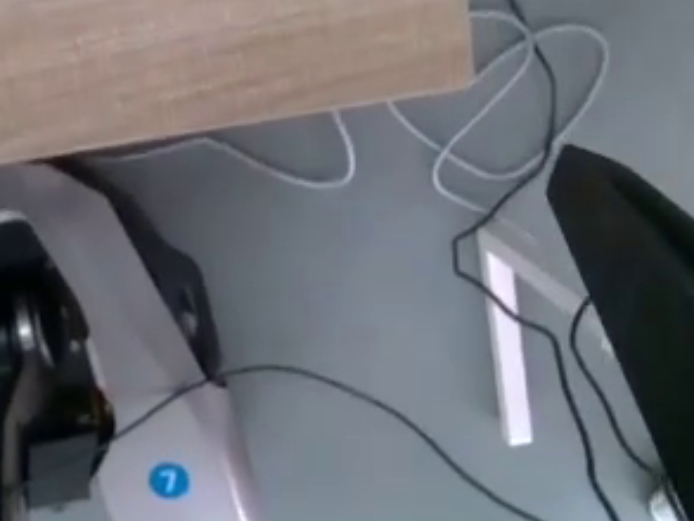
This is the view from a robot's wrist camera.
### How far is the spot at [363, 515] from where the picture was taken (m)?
1.281 m

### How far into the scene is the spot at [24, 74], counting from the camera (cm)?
28.0 cm

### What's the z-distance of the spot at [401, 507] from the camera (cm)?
129.0 cm

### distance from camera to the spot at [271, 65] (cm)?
30.4 cm

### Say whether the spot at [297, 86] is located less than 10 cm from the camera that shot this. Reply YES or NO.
NO

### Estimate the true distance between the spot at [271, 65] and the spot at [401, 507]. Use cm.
109.6 cm

